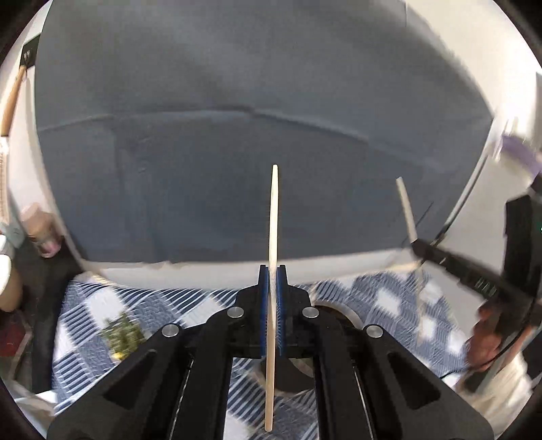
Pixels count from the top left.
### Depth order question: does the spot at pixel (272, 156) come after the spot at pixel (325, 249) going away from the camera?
No.

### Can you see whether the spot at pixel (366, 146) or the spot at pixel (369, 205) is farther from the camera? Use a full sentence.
As for the spot at pixel (366, 146) and the spot at pixel (369, 205), the farther away is the spot at pixel (369, 205).

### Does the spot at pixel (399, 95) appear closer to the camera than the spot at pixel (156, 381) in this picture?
No.

